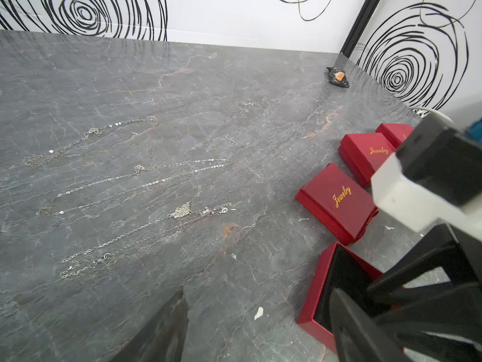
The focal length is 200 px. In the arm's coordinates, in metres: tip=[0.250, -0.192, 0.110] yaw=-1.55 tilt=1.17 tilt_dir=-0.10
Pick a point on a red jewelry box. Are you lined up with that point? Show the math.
Red jewelry box: pixel (395, 132)
Spot straight below the gripper: (223, 326)
Error right in the image ≈ 0.293 m
Error up in the image ≈ 0.293 m
Image right, in the arm's axes = (cos(yaw), sin(yaw)) = (cos(-1.55), sin(-1.55)) = (0.021, -1.000)
Image up, in the arm's axes = (-sin(yaw), cos(yaw)) = (1.000, 0.021)
Move = error right × image right + error up × image up = 0.293 × (0.021, -1.000) + 0.293 × (1.000, 0.021) = (0.299, -0.287) m
Goal = tip + move = (0.250, -0.192) + (0.299, -0.287) = (0.549, -0.479) m
Length of the move = √(0.299² + (-0.287)²) = 0.414 m
Lined up (within 0.02 m)? 0.414 ≥ 0.02, so no
